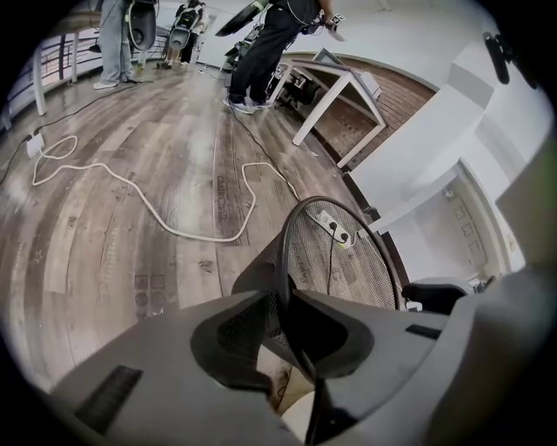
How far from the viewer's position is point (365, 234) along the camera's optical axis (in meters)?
0.798

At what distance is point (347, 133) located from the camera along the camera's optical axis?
55.32 inches

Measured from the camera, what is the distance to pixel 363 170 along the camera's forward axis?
43.73 inches

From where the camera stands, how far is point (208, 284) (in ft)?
0.894

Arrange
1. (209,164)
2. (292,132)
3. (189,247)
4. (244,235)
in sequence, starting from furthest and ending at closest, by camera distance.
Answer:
1. (292,132)
2. (209,164)
3. (244,235)
4. (189,247)

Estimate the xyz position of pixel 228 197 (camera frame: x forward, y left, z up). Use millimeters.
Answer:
(428, 177, 96)

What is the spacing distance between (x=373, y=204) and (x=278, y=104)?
2.171 m

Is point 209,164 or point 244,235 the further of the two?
point 209,164

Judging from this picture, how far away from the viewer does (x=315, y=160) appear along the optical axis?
114.2 centimetres

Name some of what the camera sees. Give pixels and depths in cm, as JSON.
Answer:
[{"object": "wastebasket", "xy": [348, 260], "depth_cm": 61.8}]

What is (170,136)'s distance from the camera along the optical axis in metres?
0.413

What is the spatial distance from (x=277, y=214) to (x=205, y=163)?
13.83 inches

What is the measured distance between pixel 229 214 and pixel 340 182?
1.175 metres

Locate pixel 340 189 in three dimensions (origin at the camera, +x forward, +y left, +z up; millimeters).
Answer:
(1088, -540, 318)

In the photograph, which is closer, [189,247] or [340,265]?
[189,247]

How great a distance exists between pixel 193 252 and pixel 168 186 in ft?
0.750

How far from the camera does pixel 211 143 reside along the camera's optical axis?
525mm

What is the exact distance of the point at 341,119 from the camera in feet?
4.744
